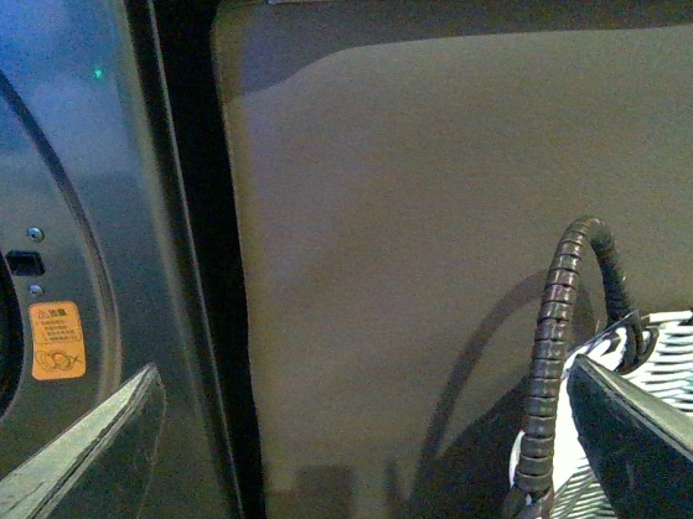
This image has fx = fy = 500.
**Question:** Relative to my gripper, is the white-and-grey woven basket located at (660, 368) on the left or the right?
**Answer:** right

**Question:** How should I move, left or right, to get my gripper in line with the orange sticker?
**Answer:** left

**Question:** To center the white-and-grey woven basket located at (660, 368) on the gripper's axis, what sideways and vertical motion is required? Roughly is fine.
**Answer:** 20 cm right, then 13 cm down

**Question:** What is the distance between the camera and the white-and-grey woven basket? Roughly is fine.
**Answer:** approximately 29 cm

